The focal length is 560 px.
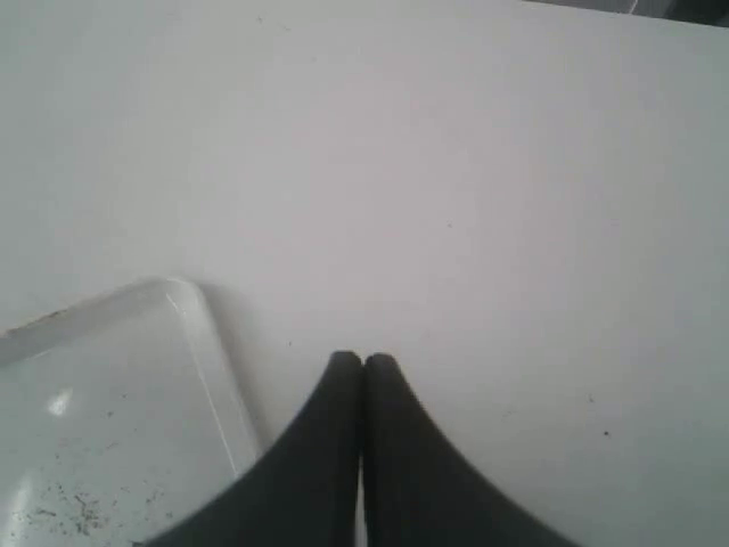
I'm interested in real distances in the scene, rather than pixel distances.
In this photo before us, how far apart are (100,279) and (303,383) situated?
15.0cm

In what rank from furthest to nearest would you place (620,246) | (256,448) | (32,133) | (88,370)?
(32,133), (620,246), (88,370), (256,448)

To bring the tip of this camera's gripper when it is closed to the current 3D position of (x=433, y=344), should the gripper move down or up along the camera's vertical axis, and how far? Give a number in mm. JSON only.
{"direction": "down", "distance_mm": 27}

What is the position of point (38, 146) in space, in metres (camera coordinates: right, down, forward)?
(-0.236, -0.076, 0.412)

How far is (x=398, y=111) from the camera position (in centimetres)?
42.8

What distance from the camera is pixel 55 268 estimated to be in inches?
14.58

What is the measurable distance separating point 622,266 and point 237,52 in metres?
0.330

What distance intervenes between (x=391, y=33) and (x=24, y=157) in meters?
0.294

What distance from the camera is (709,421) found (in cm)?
33.1

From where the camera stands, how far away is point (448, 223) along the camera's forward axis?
38.6 centimetres

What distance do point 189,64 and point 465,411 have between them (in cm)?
33.3

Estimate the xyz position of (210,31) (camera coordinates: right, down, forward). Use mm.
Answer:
(-125, -179, 463)

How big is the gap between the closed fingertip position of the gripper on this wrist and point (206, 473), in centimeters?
23.2

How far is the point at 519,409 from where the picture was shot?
0.332 meters

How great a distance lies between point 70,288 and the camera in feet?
1.194

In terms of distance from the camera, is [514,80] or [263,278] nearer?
[263,278]

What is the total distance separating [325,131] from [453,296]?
0.518ft

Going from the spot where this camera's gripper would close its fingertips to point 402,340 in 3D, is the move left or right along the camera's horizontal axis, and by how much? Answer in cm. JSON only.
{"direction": "right", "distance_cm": 2.5}

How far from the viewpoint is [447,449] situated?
8.2cm

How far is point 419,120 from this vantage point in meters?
0.424

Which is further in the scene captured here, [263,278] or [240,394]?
[263,278]

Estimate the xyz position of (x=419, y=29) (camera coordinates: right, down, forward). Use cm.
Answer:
(4.7, -18.2, 46.4)

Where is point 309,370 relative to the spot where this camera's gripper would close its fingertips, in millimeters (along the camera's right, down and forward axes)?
(-32, 41, 221)

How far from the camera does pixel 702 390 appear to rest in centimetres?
33.8

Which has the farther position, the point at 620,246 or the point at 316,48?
the point at 316,48

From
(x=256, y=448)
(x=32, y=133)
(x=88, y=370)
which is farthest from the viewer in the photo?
(x=32, y=133)

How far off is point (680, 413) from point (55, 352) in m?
0.374
